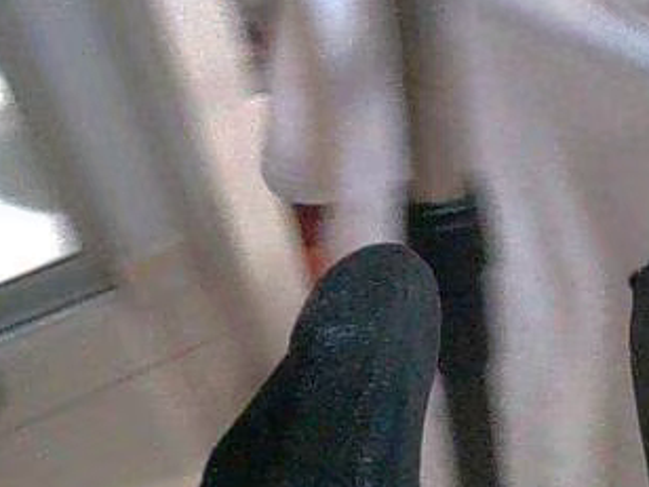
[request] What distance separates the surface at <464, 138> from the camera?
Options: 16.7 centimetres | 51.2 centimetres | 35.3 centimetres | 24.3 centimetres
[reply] 24.3 centimetres
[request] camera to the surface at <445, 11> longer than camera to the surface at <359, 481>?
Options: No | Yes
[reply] Yes
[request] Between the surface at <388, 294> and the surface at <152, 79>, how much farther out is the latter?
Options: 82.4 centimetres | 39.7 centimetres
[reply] 82.4 centimetres
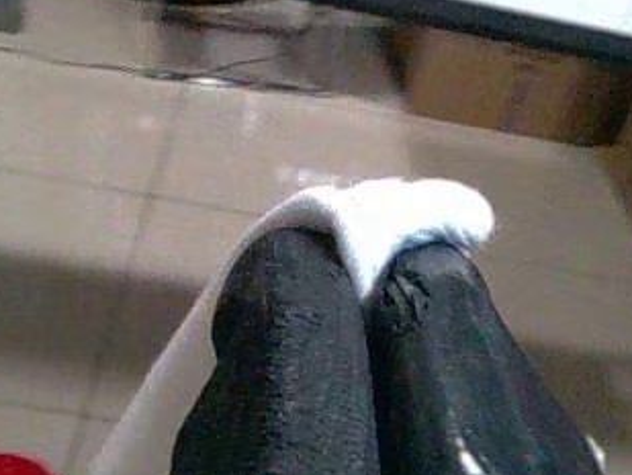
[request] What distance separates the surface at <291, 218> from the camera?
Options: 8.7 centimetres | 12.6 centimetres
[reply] 8.7 centimetres
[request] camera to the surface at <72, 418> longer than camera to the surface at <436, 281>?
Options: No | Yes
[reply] Yes
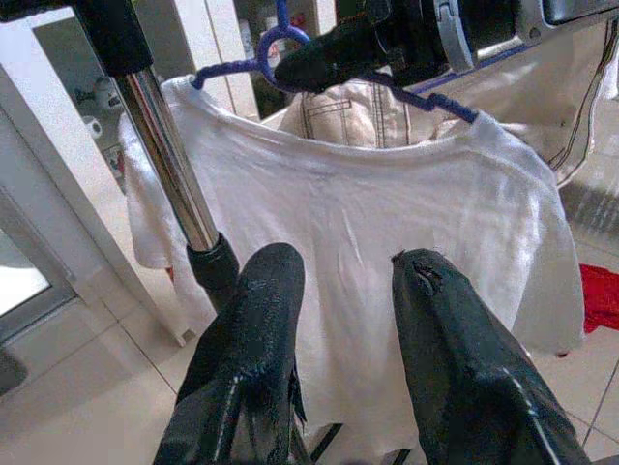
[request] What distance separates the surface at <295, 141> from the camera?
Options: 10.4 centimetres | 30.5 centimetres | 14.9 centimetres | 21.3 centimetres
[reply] 30.5 centimetres
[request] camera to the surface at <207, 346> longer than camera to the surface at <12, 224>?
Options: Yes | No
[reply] No
